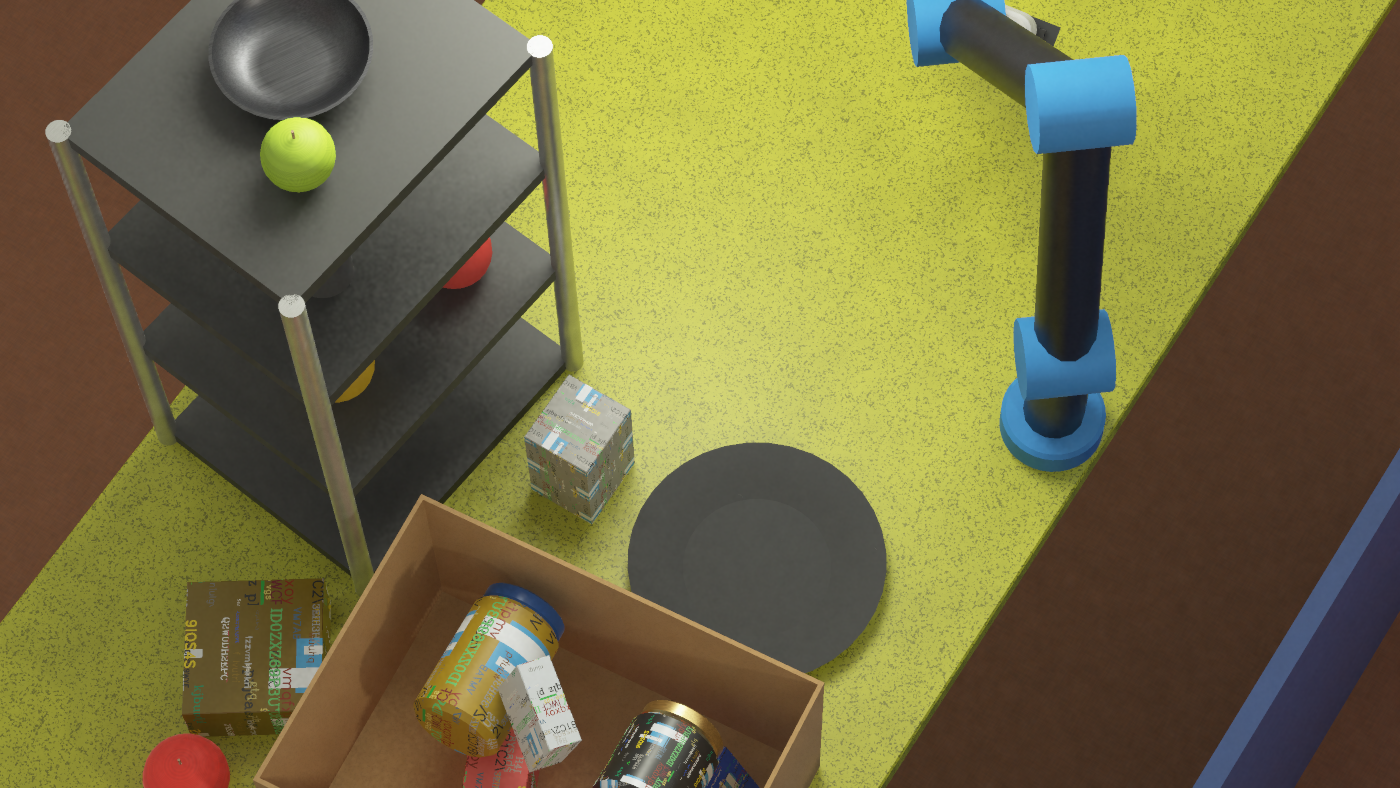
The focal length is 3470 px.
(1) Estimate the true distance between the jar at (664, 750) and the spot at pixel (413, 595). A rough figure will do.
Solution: They're about 0.3 m apart.
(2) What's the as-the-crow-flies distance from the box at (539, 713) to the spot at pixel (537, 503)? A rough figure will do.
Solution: I'd say 0.4 m.
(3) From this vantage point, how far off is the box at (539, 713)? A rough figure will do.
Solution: About 3.0 m from the camera.
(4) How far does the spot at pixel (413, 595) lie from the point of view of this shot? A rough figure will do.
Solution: About 3.2 m.
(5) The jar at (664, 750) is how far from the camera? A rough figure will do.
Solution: It's about 3.0 m away.
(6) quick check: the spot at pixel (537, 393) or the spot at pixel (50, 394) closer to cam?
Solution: The spot at pixel (537, 393) is closer to the camera.
